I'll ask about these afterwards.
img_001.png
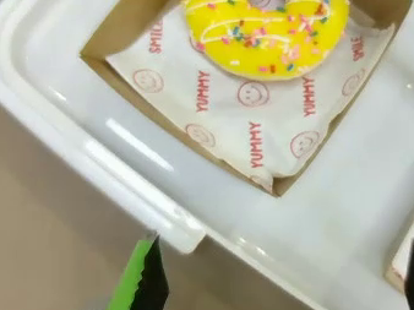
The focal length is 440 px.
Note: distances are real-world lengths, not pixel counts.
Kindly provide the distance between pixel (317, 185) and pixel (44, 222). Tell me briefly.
Around 6.3 inches, point to point.
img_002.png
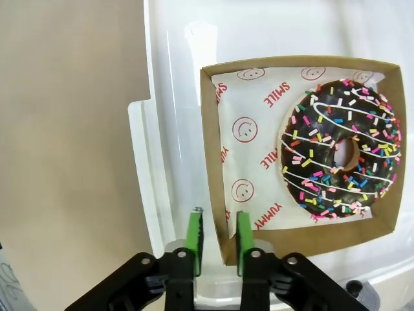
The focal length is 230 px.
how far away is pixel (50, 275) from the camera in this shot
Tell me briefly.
The depth is 8.6 inches.
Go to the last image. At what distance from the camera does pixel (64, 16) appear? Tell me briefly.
Its depth is about 6.2 inches.
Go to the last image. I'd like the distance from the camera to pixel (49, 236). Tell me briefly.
The depth is 8.1 inches.
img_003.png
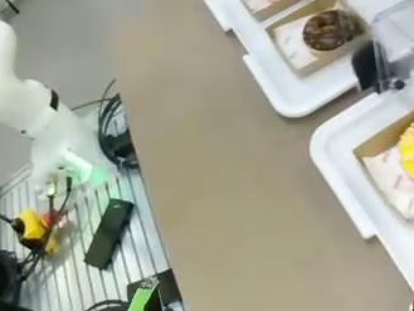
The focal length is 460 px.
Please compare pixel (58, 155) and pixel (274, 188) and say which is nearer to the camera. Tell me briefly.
Going with pixel (274, 188).
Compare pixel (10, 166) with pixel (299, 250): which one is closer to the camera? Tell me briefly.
Pixel (299, 250) is closest.
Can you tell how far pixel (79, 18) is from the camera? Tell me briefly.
About 119.2 inches.
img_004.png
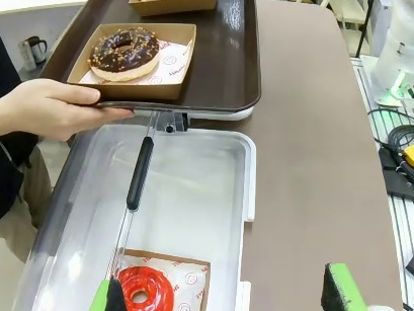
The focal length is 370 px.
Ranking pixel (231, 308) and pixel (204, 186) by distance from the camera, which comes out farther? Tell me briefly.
Farther: pixel (204, 186)
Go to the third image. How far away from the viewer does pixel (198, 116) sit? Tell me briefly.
Estimated at 30.8 inches.
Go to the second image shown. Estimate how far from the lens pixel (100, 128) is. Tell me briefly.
It's about 7.0 inches away.
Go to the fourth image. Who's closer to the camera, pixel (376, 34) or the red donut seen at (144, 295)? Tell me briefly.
That would be the red donut seen at (144, 295).
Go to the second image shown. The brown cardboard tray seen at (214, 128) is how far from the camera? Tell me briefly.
Depth: 5.9 inches.
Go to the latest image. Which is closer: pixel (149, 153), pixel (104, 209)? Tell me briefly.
It's pixel (149, 153).
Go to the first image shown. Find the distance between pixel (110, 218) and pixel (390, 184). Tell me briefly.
Straight line: 6.4 inches.
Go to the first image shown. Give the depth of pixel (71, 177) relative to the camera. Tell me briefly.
Approximately 10.0 inches.
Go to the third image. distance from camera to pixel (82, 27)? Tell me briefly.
115.8 inches, roughly.
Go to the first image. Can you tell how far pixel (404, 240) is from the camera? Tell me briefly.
8.9 inches from the camera.
